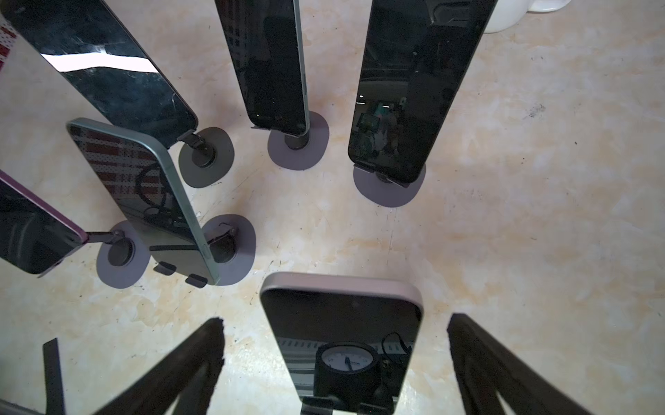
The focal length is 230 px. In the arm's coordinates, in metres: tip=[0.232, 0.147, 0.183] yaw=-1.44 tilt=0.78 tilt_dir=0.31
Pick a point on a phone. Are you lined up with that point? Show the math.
Phone: pixel (342, 334)
Going straight down, the gripper lands at: (339, 329)
Gap right in the image ~ 0.001 m
Gap up in the image ~ -0.003 m
Image right, in the arm's axes = (cos(yaw), sin(yaw)) = (cos(-1.44), sin(-1.44)) = (0.130, -0.991)
Image up, in the arm's axes = (-sin(yaw), cos(yaw)) = (0.991, 0.130)
Move = gap right * image right + gap up * image up = 0.001 * (0.130, -0.991) + (-0.003) * (0.991, 0.130) = (-0.003, -0.001) m
Target = tip + move = (0.232, 0.147) + (-0.003, -0.001) = (0.229, 0.146) m
Distance to move = sqrt((-0.003)**2 + (-0.001)**2) = 0.003 m
Lined up (within 0.02 m)? 0.003 < 0.02, so yes
